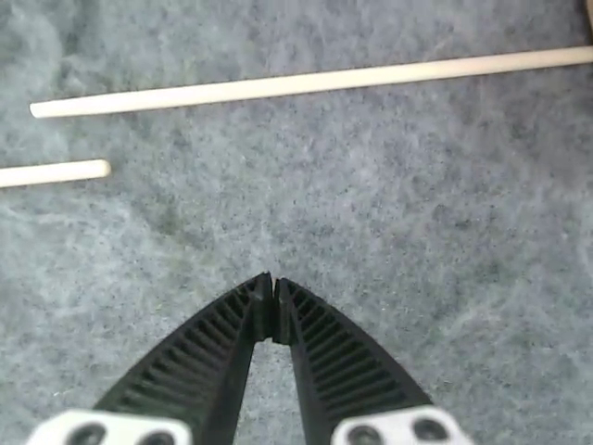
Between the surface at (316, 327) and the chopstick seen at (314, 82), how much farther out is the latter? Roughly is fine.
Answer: 36 millimeters
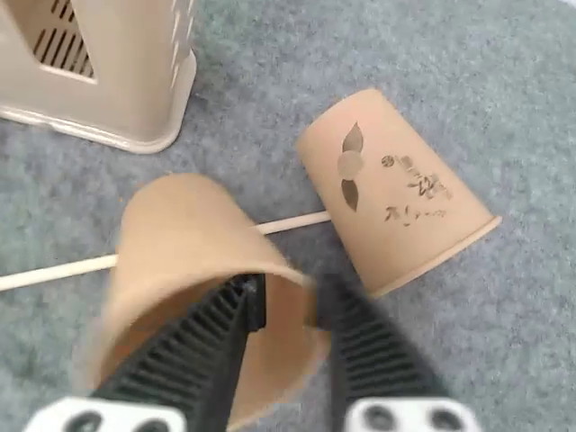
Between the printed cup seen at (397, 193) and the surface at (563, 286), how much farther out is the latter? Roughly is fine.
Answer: 86 millimeters
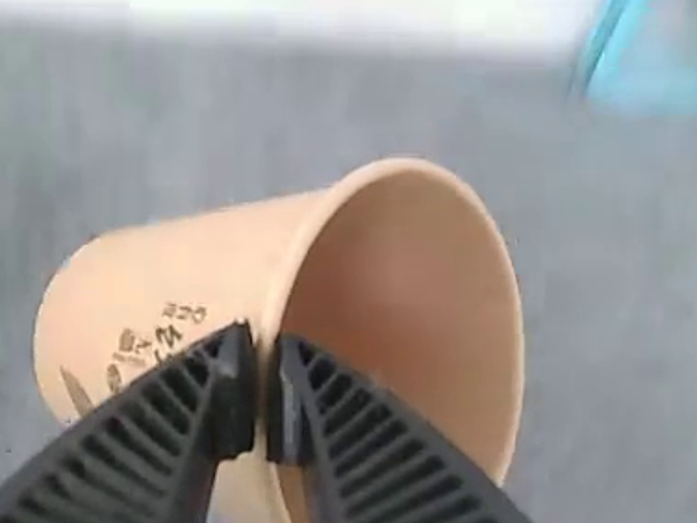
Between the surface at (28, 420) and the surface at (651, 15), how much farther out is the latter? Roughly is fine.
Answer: 111 millimeters
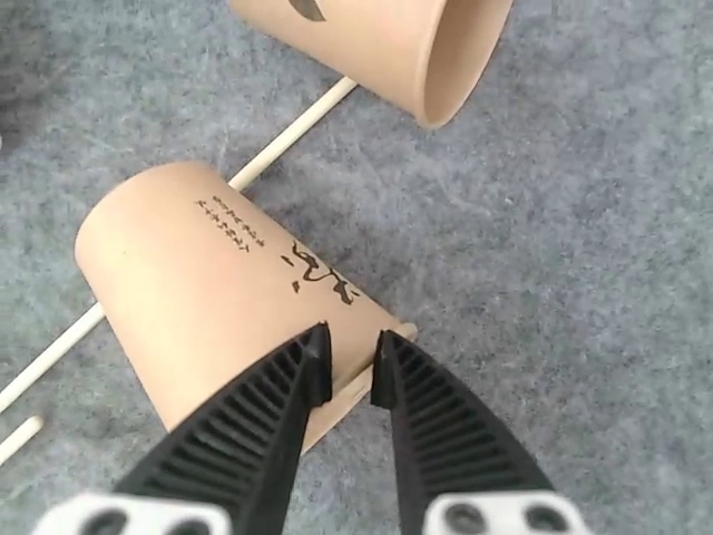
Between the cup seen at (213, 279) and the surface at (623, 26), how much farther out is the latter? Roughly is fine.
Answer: 44 millimeters
